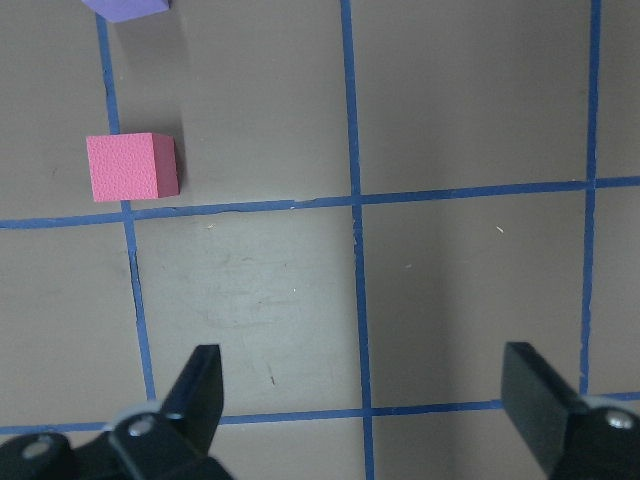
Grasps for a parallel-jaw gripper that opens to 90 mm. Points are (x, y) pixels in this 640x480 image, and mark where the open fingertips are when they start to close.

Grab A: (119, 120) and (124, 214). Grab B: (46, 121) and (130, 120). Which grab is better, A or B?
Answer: A

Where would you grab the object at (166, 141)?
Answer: [[128, 207], [155, 126]]

